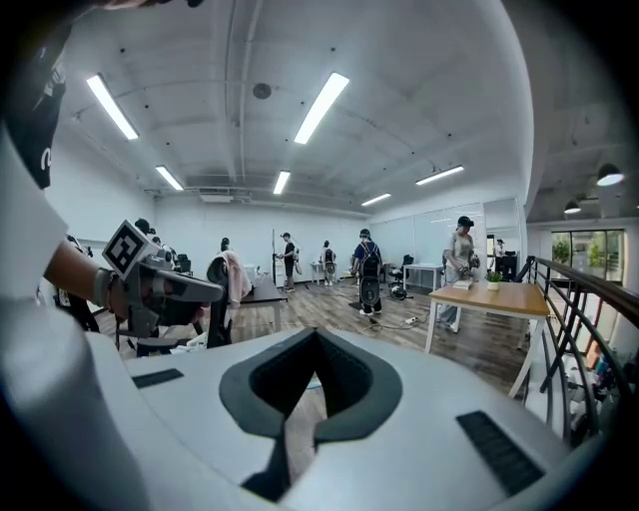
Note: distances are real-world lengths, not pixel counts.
Input: What's the straight distance from point 231,148 over to point 375,166?
Output: approx 4.02 m
Input: By what amount is point 375,166 deeper than point 309,141?
Output: By about 1.04 m.
Input: How long would a straight line from point 309,141 to point 354,291 be?
Output: The distance is about 4.15 m.
